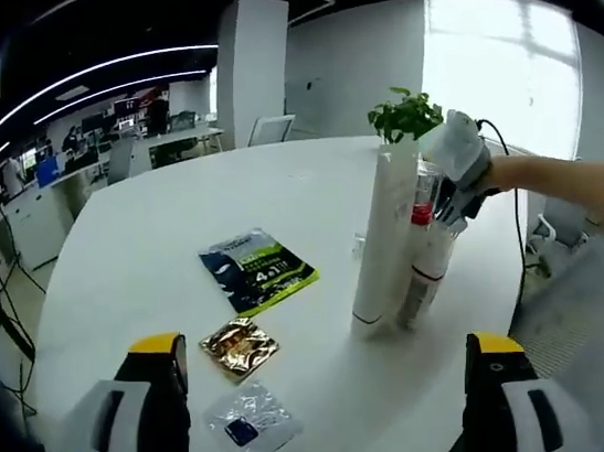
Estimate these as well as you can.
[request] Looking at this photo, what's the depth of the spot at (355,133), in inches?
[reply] 109.8 in.
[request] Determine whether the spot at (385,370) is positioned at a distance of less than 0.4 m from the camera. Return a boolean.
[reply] true
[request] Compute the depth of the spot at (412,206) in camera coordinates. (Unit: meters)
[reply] Estimated at 0.164 m.
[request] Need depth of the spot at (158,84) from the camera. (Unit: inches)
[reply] About 139.3 in from the camera.
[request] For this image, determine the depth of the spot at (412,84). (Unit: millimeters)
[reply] The camera is 2001 mm from the spot at (412,84).
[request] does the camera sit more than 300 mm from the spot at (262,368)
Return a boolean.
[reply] false
